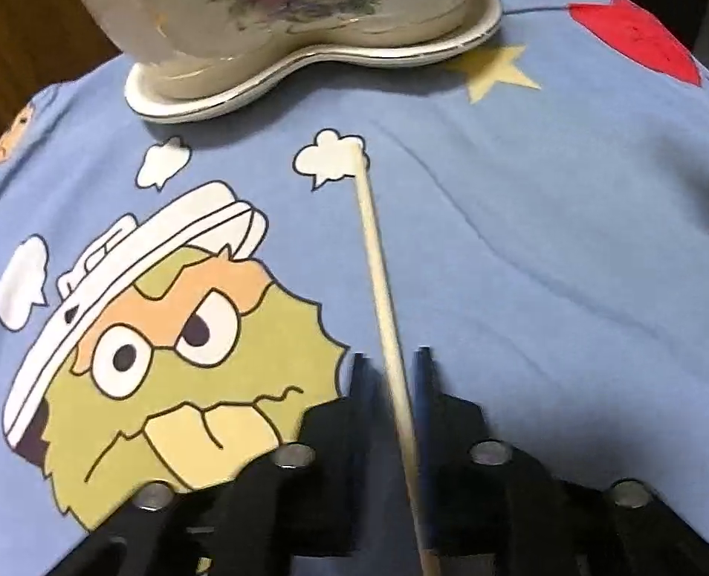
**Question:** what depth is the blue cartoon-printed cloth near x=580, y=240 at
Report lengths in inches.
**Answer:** 5.6

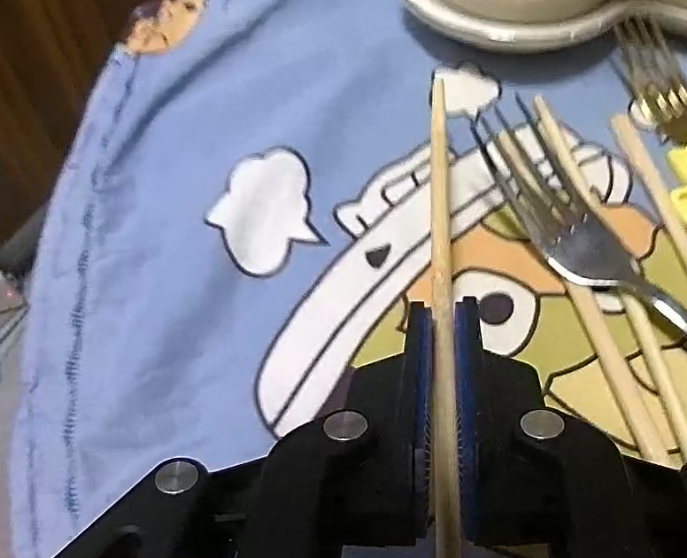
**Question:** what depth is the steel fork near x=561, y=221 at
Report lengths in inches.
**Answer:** 6.1

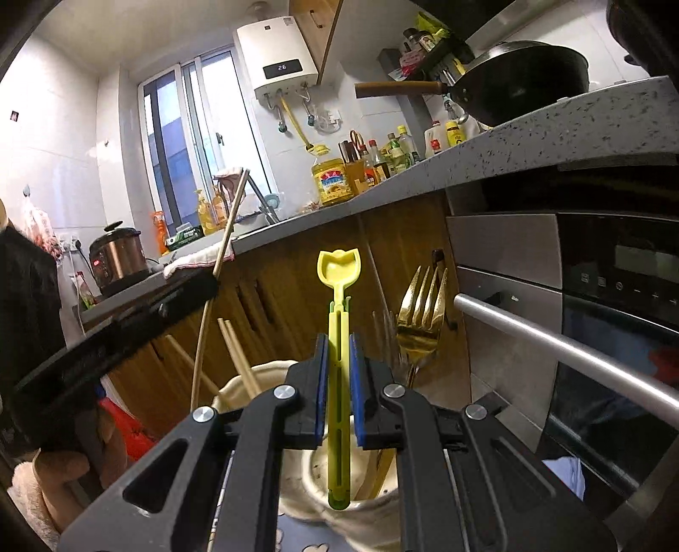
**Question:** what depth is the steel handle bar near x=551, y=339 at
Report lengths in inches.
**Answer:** 6.5

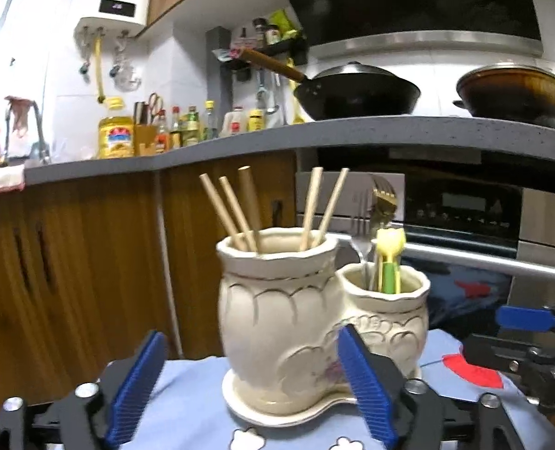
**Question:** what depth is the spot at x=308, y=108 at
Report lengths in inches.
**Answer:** 28.5

